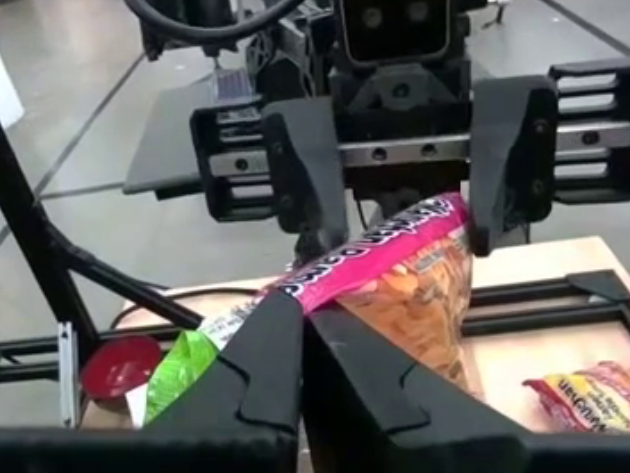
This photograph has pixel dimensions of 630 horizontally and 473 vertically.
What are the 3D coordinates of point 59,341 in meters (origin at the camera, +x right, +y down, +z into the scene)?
(-0.364, 0.150, 0.794)

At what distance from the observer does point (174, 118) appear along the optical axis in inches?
60.10

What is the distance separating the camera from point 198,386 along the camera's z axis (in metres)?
0.067

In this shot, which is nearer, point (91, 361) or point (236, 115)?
point (236, 115)

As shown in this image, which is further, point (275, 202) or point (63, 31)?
point (63, 31)

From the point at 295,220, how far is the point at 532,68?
3.959 meters

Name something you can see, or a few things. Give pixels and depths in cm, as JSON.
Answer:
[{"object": "pink ramen packet", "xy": [407, 282], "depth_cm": 12.4}]

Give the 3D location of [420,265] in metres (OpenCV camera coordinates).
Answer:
(0.023, 0.006, 0.131)

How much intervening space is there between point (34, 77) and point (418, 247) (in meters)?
5.791

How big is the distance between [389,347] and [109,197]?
3.327 m

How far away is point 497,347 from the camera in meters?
0.793

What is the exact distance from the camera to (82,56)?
5.332 m

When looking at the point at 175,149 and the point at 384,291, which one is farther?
the point at 175,149

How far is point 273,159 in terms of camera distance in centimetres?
24.4

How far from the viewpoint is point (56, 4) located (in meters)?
6.283

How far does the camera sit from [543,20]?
4570 mm

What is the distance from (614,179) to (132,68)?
5.254m

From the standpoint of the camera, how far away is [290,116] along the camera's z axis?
0.775 ft
